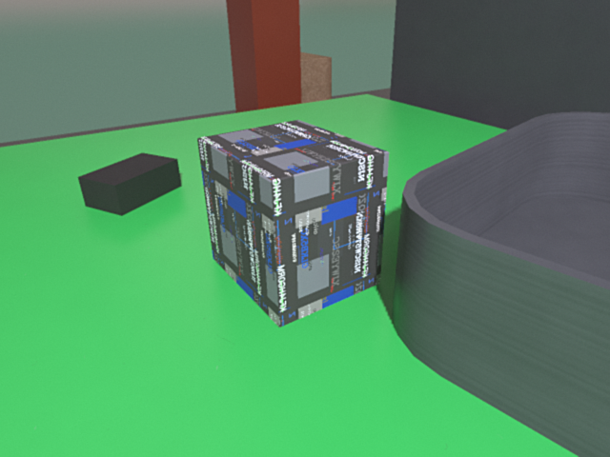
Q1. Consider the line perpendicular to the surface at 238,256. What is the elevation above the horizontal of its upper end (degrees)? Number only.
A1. 0

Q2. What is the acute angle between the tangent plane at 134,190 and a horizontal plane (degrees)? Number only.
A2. 90

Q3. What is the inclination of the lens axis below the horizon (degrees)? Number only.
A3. 27

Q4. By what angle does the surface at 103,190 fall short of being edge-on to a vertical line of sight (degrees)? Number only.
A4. 0

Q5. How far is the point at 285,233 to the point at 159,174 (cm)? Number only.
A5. 24.8

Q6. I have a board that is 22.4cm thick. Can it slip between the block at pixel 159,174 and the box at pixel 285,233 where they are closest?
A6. no

